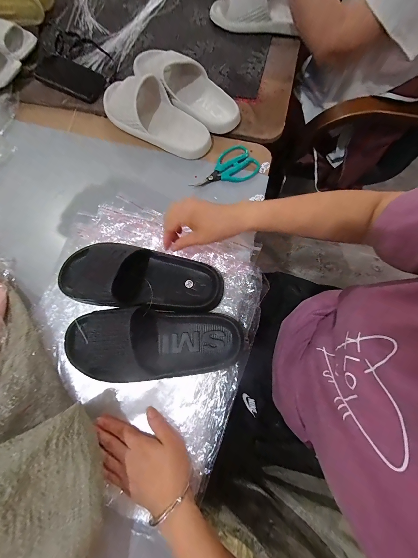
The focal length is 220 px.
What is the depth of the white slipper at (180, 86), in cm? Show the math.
Edges: (141, 52), (237, 126)
Real size across the line of sight ≈ 26.8 cm
Apparent size = √((237 − 141)² + (126 − 52)²) = 121 px
Depth = focal length × real size / apparent size = 220 × 26.8 / 121 = 48.7 cm
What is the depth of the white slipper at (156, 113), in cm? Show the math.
Edges: (116, 82), (193, 160)
Real size across the line of sight ≈ 23.3 cm
Apparent size = √((193 − 116)² + (160 − 82)²) = 110 px
Depth = focal length × real size / apparent size = 220 × 23.3 / 110 = 46.6 cm
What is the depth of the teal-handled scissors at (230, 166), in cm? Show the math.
Edges: (195, 187), (241, 145)
Real size across the line of sight ≈ 12.8 cm
Apparent size = √((241 − 195)² + (187 − 145)²) = 62 px
Depth = focal length × real size / apparent size = 220 × 12.8 / 62 = 45.4 cm
